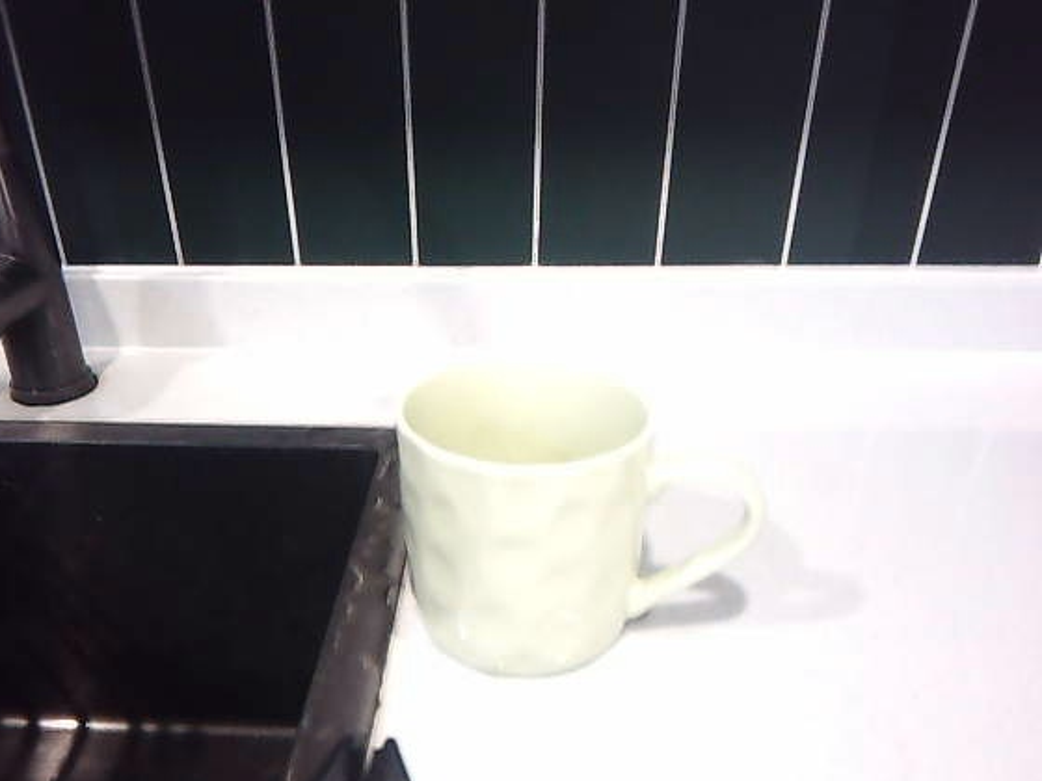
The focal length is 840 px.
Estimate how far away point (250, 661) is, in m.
0.513
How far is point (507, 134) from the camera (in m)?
0.508
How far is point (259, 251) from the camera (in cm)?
55.5
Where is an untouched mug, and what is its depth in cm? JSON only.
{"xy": [531, 469], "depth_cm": 25.6}
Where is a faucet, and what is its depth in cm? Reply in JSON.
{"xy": [6, 292], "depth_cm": 45.7}
